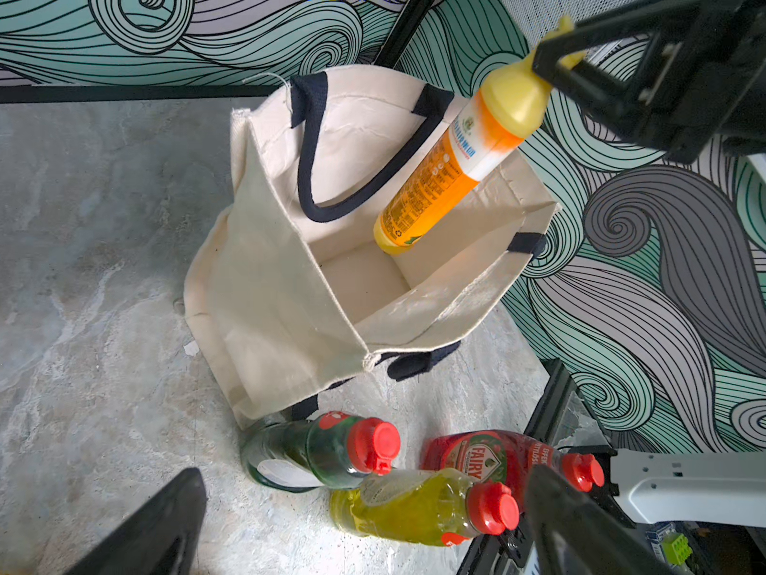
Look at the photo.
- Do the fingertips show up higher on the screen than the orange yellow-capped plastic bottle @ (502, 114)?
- No.
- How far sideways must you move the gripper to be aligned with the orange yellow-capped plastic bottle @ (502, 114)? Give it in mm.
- Best guess: 103 mm right.
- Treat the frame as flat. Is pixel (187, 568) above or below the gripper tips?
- Pixel (187, 568) appears below the gripper tips in the frame.
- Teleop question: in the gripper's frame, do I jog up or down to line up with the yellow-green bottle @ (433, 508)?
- Go down.
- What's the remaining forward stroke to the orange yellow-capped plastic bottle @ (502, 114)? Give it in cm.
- Looks like 20.6 cm.
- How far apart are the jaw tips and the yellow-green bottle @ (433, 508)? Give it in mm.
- approx 201 mm
